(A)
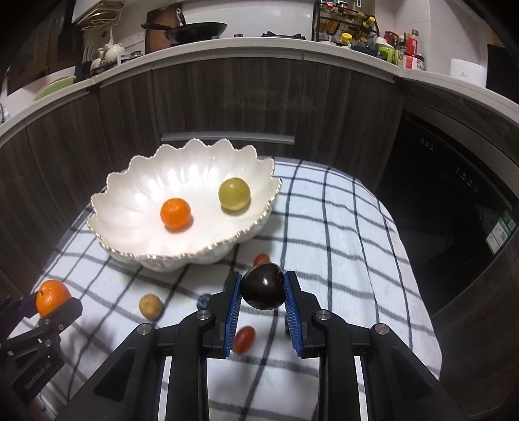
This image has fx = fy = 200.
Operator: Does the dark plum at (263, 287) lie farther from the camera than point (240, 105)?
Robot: nope
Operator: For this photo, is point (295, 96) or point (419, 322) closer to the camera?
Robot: point (419, 322)
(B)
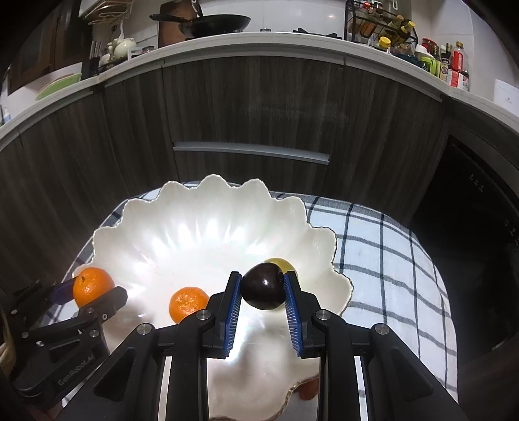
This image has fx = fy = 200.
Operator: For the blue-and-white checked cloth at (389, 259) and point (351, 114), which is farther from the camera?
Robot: point (351, 114)
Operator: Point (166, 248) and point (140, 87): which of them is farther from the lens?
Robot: point (140, 87)
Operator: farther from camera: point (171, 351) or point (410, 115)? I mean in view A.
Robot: point (410, 115)
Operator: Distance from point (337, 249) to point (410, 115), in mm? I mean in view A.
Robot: around 621 millimeters
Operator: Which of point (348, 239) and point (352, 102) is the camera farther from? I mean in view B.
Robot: point (352, 102)
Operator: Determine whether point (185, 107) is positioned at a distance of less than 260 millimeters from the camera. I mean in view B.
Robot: nope
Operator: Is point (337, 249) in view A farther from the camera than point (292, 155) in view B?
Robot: nope
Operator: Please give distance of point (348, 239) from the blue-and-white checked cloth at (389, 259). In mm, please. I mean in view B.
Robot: around 72 millimeters
